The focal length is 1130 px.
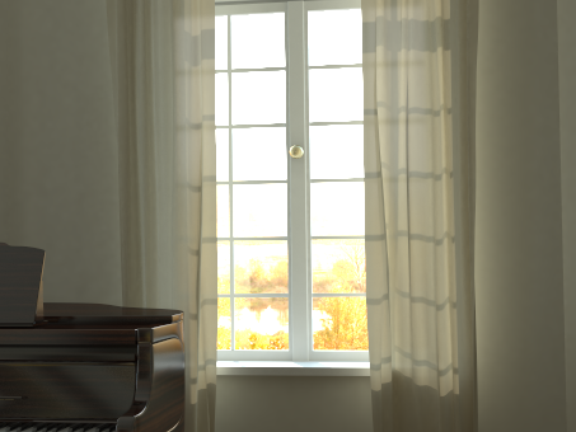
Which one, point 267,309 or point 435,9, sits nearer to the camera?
point 435,9

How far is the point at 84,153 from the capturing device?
18.3 ft

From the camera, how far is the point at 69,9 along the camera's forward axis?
561cm

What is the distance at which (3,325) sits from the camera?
143 inches

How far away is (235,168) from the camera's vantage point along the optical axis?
580cm

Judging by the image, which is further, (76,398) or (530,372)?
(530,372)

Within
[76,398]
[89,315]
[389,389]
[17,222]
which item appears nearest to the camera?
[76,398]

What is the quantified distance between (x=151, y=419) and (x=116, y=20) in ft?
8.17

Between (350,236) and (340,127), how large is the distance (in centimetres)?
56

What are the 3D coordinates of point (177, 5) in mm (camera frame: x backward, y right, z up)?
(-5358, -529, 1004)

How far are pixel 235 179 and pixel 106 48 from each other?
3.06ft

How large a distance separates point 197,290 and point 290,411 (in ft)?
2.48

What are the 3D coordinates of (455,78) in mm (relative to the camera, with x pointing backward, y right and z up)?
(-5200, 763, 629)

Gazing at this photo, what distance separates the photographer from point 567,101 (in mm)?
5266

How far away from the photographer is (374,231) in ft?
17.1

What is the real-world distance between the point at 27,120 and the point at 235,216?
1164 millimetres

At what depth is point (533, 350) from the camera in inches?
208

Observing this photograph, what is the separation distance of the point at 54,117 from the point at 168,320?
2153 millimetres

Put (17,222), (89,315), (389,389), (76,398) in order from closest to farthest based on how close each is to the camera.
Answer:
1. (76,398)
2. (89,315)
3. (389,389)
4. (17,222)

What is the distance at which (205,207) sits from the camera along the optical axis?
5.31m

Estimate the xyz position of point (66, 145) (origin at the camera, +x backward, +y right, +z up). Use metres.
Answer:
(-5.58, -1.11, 0.35)

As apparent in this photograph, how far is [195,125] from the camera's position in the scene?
525 centimetres

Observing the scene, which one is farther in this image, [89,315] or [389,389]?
[389,389]
